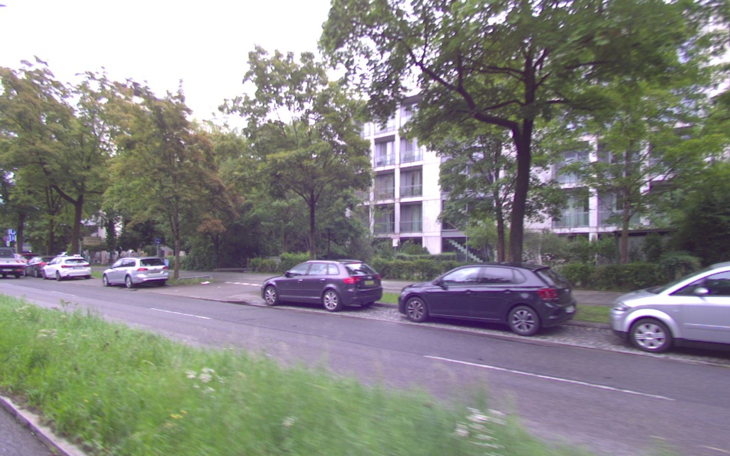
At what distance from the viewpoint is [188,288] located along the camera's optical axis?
70.4 ft

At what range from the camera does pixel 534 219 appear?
75.7ft

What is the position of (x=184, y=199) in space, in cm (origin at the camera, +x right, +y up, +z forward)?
(-1073, 166, 2673)

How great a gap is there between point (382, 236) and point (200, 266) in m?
16.5

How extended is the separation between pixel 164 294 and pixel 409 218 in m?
26.8

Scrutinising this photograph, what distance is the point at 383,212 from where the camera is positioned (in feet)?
145

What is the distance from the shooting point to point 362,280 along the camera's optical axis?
1270cm

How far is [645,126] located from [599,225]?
19867 millimetres

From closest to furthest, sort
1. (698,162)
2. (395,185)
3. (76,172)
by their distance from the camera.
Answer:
(698,162) < (76,172) < (395,185)

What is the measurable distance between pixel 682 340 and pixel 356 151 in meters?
12.9

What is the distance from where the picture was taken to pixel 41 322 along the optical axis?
7.08 m

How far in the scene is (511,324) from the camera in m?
9.43

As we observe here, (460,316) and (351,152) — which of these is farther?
(351,152)

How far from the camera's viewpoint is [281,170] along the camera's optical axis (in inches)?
612

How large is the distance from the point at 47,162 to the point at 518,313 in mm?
32234

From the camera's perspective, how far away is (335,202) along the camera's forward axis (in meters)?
33.3

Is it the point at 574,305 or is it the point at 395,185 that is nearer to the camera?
the point at 574,305

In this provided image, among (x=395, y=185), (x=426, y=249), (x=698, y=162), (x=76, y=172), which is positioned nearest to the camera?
(x=698, y=162)

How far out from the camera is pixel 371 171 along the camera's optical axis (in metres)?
18.5

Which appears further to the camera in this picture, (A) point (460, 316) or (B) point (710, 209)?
(B) point (710, 209)

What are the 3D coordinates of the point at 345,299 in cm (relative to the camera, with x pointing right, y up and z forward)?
(-55, -189, 1243)

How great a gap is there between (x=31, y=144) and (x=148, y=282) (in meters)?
17.6

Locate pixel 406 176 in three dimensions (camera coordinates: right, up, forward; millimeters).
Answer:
(3849, 4594, 42482)
